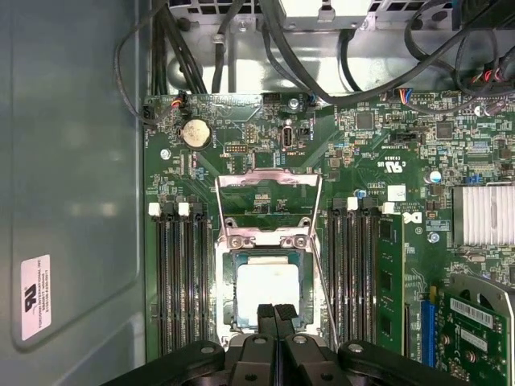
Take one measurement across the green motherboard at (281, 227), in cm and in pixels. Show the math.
Physical size ≈ 22.7 cm
Endpoints: (145, 225), (456, 231)
Apparent size = √((456 − 145)² + (231 − 225)²) = 311 px
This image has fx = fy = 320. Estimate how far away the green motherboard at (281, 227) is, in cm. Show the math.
Depth = focal length × physical size / apparent size = 320 × 22.7 / 311 = 23.4 cm
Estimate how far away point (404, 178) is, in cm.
23.2
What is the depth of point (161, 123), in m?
0.236
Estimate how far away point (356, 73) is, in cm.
24.6
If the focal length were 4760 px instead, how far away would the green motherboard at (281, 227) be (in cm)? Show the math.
Depth = focal length × physical size / apparent size = 4760 × 22.7 / 311 = 347.4 cm
